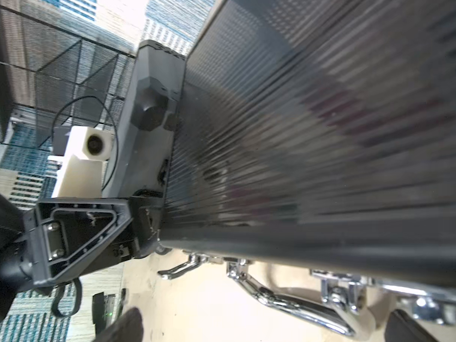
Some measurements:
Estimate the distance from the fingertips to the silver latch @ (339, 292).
Something like 3.7 centimeters.
